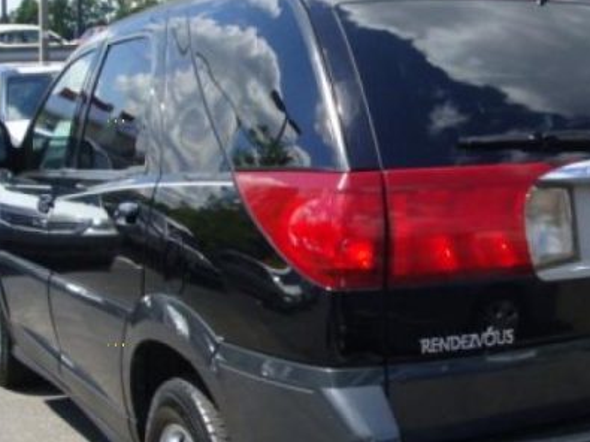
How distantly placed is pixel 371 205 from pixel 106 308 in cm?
154

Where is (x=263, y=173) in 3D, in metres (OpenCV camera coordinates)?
(-0.08, -0.12, 2.98)

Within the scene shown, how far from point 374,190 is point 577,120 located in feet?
2.25

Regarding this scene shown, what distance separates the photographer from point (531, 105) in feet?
9.79

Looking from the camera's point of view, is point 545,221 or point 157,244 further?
point 157,244

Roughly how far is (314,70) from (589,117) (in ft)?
2.52

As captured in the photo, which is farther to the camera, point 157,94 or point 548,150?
point 157,94

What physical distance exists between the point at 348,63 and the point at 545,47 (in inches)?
25.3

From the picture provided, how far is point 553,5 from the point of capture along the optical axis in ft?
11.0

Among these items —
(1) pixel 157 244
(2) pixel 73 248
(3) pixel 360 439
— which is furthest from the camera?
(2) pixel 73 248

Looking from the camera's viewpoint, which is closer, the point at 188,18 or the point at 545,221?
the point at 545,221

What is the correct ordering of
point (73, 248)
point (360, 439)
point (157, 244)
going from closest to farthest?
point (360, 439)
point (157, 244)
point (73, 248)

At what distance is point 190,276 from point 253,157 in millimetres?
421

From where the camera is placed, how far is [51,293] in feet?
15.3

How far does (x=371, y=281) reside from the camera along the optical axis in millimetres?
2673

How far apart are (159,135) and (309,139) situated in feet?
3.13

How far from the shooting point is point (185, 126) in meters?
3.51

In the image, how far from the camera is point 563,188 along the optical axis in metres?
2.82

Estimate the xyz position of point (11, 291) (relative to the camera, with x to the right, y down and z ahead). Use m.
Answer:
(-1.33, 0.34, 5.40)

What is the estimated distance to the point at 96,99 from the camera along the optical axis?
4430mm

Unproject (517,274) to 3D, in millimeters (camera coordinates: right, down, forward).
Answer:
(559, 133, 2771)

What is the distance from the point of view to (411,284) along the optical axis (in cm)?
269

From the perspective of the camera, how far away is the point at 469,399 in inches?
108
